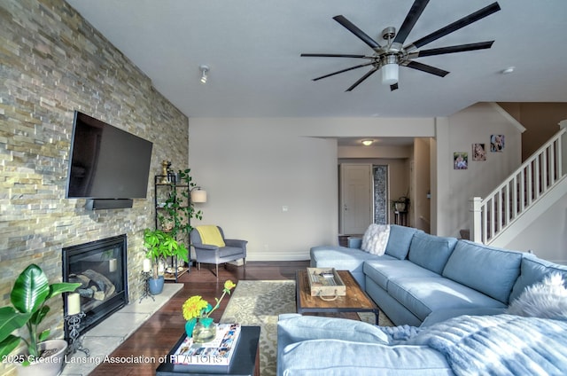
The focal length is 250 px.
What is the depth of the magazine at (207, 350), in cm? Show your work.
Edges: (171, 355), (233, 354)
Actual size ≈ 32.4 cm
Size in pixels = √((233 − 171)² + (355 − 354)²) = 62 px
Distance from the camera = focal length × actual size ÷ size in pixels = 250 × 32.4 ÷ 62 = 130.6 cm
